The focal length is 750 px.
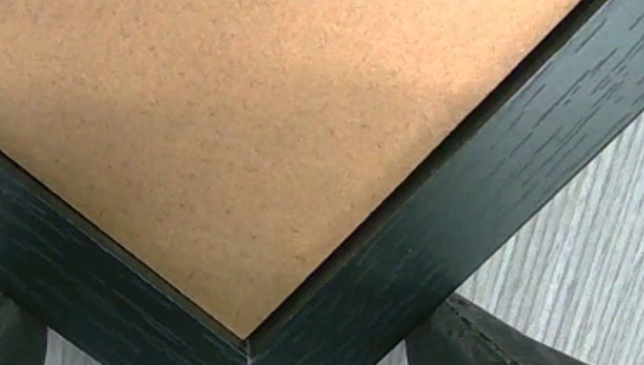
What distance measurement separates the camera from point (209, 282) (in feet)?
0.420

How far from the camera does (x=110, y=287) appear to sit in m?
0.122

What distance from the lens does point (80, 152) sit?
0.388 ft

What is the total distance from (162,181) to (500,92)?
0.056 metres

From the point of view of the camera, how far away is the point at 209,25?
115 millimetres

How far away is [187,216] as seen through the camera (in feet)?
0.407

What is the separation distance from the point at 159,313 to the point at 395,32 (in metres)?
0.060

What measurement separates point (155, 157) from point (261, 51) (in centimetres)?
2.4

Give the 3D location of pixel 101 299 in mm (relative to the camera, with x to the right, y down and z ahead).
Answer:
(-37, 20, 123)

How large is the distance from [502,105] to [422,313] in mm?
37

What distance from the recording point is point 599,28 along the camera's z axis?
0.118 m

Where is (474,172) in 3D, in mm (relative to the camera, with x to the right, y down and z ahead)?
(24, -1, 123)

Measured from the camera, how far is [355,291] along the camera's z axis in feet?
0.416

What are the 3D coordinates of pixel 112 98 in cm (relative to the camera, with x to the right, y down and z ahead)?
(-3.3, -1.3, 11.6)

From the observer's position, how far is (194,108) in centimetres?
11.9

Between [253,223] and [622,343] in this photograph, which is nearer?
[253,223]

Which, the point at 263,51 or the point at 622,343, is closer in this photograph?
the point at 263,51

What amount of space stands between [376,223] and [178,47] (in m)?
0.043

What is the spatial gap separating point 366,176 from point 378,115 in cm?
1.0

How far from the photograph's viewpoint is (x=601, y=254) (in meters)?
0.157
